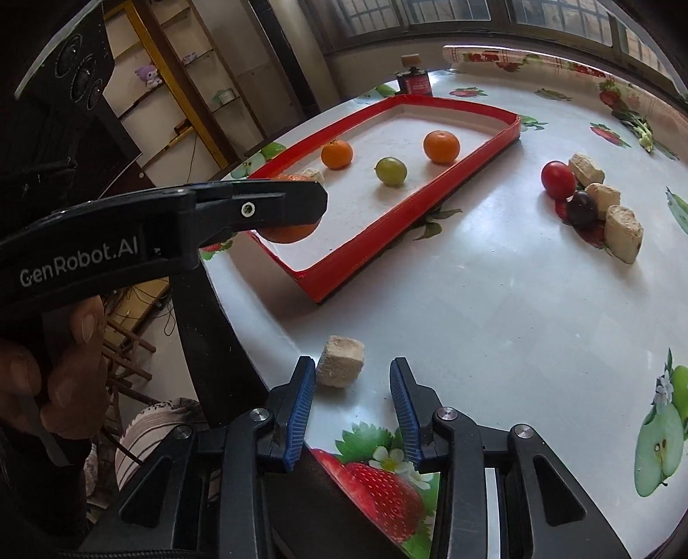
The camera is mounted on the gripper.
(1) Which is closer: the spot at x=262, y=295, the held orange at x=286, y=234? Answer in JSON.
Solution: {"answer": "held orange at x=286, y=234"}
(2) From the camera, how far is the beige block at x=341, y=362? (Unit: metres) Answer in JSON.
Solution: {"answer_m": 0.116}
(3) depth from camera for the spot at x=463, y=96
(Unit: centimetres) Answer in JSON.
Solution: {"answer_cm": 33.3}
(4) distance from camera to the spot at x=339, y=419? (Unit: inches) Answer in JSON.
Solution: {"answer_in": 4.7}
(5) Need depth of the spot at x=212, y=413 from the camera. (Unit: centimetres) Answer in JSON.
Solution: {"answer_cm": 14.3}
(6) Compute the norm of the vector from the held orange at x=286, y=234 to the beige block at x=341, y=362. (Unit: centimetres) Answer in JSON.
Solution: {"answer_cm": 6.2}
